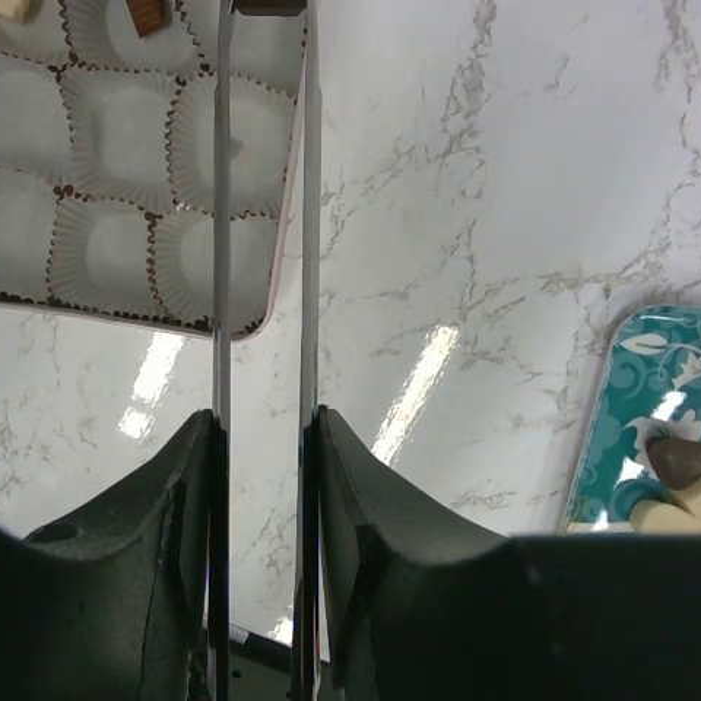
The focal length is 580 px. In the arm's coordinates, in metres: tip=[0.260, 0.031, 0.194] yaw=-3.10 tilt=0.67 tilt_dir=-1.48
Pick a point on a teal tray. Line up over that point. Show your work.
Teal tray: at (660, 390)
Going straight down, the gripper lands at: (280, 318)
Error right in the image ≈ 0.221 m
Error up in the image ≈ -0.040 m
Image right, in the arm's axes = (cos(yaw), sin(yaw)) = (cos(-3.10), sin(-3.10)) = (-0.999, -0.042)
Image up, in the arm's axes = (-sin(yaw), cos(yaw)) = (0.042, -0.999)
Move = error right × image right + error up × image up = 0.221 × (-0.999, -0.042) + (-0.040) × (0.042, -0.999) = (-0.222, 0.031) m
Goal = tip + move = (0.260, 0.031) + (-0.222, 0.031) = (0.038, 0.062) m
Distance to move = √((-0.222)² + 0.031²) = 0.224 m
Already lined up (within 0.02 m)? 0.224 ≥ 0.02, so no
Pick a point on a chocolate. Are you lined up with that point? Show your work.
Chocolate: at (679, 460)
Going straight down, the gripper lands at: (280, 318)
Error right in the image ≈ 0.223 m
Error up in the image ≈ -0.075 m
Image right, in the arm's axes = (cos(yaw), sin(yaw)) = (cos(-3.10), sin(-3.10)) = (-0.999, -0.042)
Image up, in the arm's axes = (-sin(yaw), cos(yaw)) = (0.042, -0.999)
Move = error right × image right + error up × image up = 0.223 × (-0.999, -0.042) + (-0.075) × (0.042, -0.999) = (-0.226, 0.066) m
Goal = tip + move = (0.260, 0.031) + (-0.226, 0.066) = (0.034, 0.097) m
Distance to move = √((-0.226)² + 0.066²) = 0.235 m
Lined up (within 0.02 m)? 0.235 ≥ 0.02, so no
